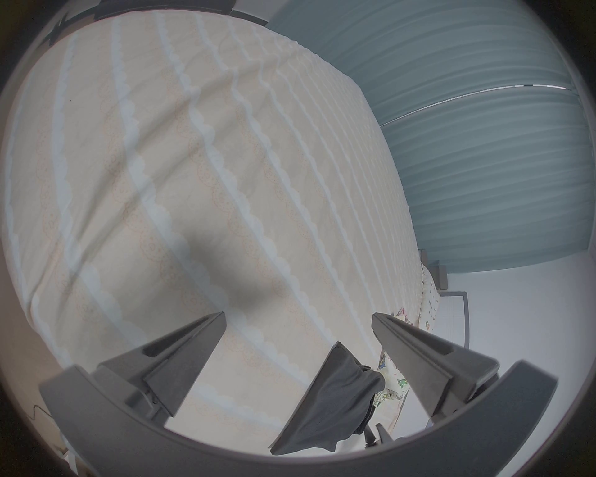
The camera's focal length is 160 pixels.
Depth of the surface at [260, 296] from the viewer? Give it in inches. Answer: about 6.5 in
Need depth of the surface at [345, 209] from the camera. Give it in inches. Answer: about 12.5 in
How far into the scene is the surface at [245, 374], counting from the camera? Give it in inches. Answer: about 5.3 in
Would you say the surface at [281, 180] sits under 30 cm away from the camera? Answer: yes
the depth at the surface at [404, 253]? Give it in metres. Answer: about 0.698 m
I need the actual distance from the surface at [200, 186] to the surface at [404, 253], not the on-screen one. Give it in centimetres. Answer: about 84.5 cm
